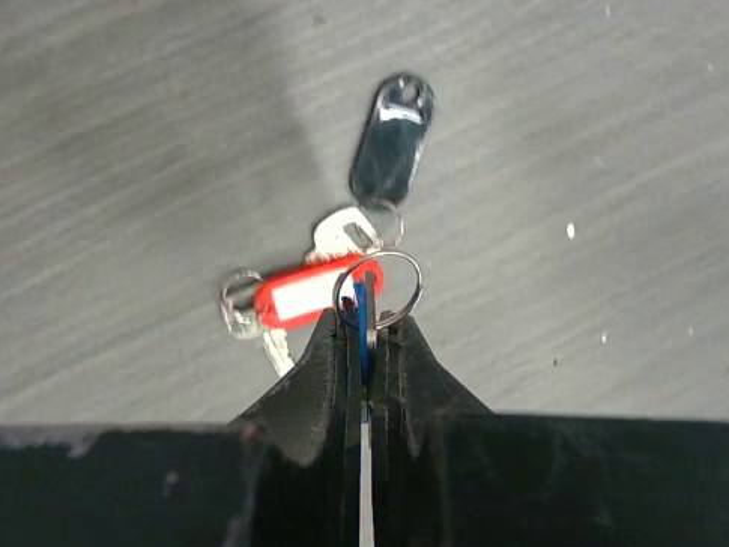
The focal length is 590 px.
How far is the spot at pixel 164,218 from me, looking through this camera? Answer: 7.8in
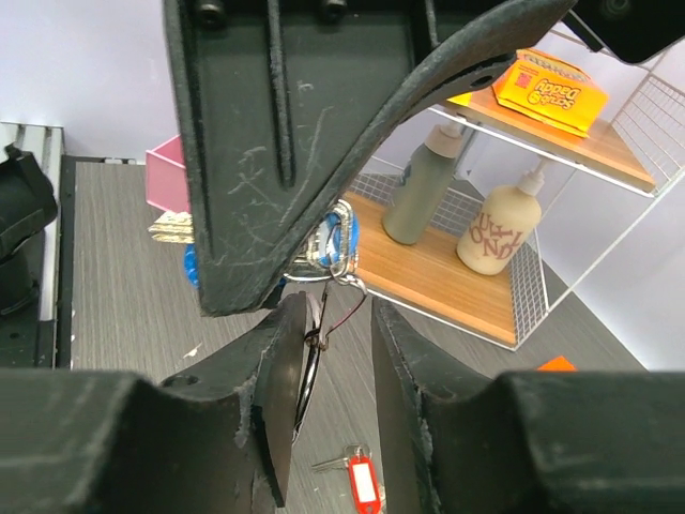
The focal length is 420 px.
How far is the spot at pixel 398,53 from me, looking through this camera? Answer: 4.2in
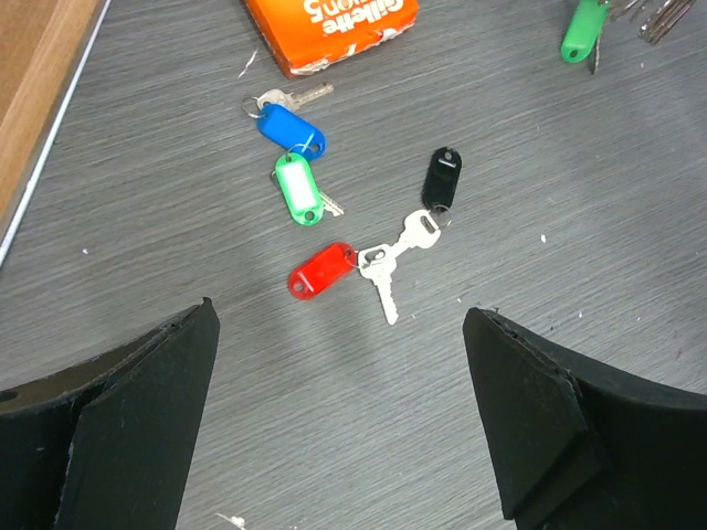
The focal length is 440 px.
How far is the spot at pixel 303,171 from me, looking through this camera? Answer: 11.0in
